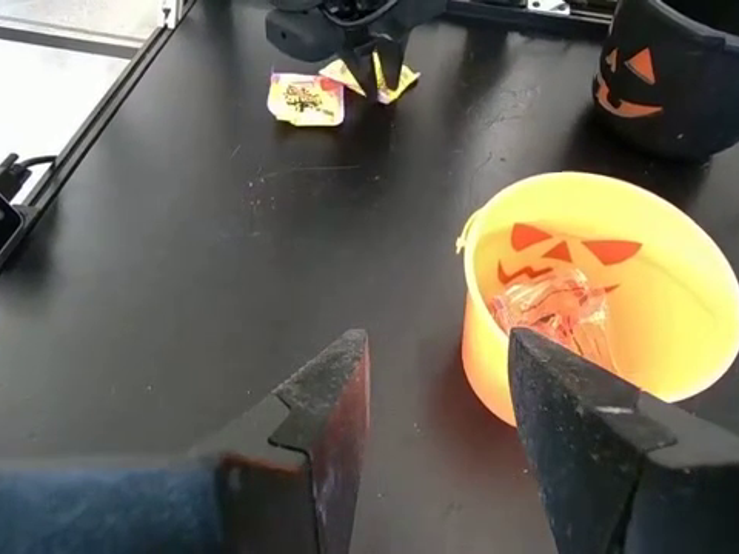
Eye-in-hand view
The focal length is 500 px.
From the orange pumpkin-faced cup, the jaws are off to the left as seen in the photo.
The side of the image the yellow candy wrapper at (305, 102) must move toward to reach the orange pumpkin-faced cup is the right.
Pushing the orange pumpkin-faced cup to the yellow candy wrapper moves it, in depth from the camera, farther
Looking at the image, the yellow candy wrapper is positioned relative to the orange pumpkin-faced cup in this vertical direction: up.
